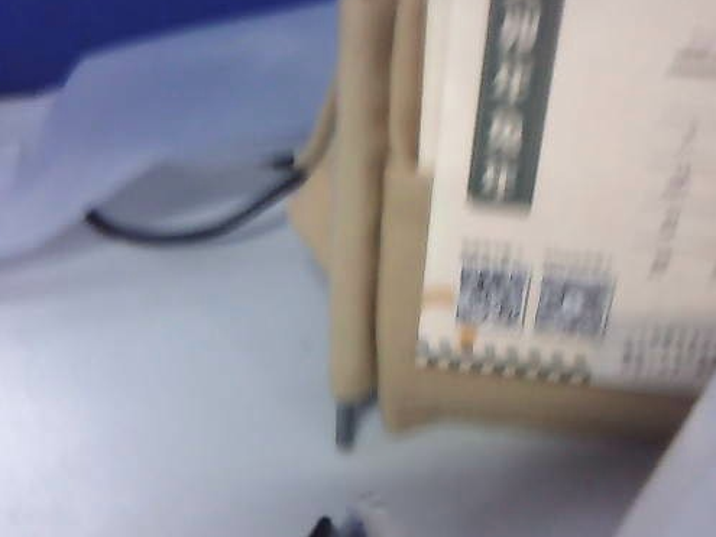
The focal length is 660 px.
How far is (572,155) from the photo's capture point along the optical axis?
0.159 metres

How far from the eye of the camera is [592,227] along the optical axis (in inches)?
6.49

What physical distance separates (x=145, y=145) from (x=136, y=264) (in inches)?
1.77

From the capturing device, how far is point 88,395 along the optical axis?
21.4 cm

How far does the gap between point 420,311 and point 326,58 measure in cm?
15.7

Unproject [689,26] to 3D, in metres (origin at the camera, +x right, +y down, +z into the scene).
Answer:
(0.074, -0.054, 0.144)

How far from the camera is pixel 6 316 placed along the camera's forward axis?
238 mm

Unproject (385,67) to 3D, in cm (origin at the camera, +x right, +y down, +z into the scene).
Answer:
(0.7, -4.9, 15.9)

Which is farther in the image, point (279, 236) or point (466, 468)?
point (279, 236)

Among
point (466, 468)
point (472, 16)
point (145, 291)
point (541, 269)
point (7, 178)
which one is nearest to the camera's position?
point (472, 16)

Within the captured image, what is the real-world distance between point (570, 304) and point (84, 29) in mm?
264

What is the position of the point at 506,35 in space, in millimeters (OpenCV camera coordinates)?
(35, -54, 151)

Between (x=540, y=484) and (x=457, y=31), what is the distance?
12.7cm

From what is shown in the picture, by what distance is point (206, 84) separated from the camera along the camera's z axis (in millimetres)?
279

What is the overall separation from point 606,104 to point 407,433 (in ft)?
0.366

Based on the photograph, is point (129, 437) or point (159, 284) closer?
point (129, 437)

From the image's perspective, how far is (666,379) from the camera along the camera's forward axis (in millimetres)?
179

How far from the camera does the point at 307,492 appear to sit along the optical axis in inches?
7.45

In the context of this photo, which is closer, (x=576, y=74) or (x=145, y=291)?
(x=576, y=74)

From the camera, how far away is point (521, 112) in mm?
157

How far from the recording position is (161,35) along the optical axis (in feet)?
1.045

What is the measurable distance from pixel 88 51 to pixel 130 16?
1.12 inches

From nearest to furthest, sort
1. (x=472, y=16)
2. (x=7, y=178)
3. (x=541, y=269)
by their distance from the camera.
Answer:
(x=472, y=16), (x=541, y=269), (x=7, y=178)
